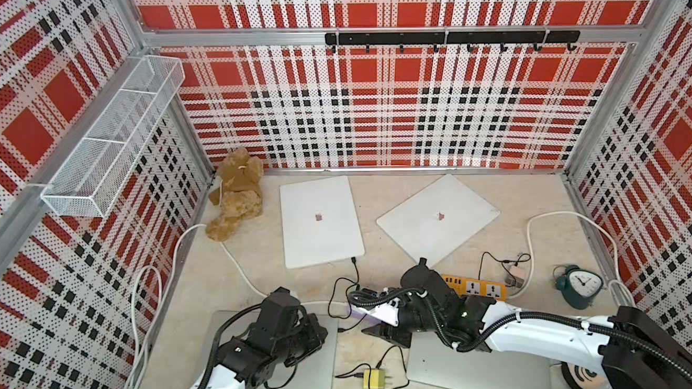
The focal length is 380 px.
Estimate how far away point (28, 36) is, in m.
0.630
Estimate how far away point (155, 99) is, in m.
0.795
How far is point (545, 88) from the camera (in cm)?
105.6
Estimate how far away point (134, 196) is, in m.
0.915
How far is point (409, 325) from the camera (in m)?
0.702
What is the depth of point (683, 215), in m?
0.835
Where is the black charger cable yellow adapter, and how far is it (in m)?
(374, 380), 0.809 m
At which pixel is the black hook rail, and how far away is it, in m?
(437, 39), 0.896 m
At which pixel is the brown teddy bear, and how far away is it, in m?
(238, 195), 0.971 m
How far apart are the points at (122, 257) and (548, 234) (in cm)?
107.7
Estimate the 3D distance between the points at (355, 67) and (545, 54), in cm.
48.9
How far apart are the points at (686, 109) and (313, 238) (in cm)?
91.5
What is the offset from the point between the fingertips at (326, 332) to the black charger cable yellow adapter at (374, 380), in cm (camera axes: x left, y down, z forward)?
-10.5, 9.1, -3.2
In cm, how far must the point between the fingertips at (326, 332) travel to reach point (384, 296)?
17.5
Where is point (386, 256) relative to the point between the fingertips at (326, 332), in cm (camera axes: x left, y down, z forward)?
-13.6, -14.1, 18.9
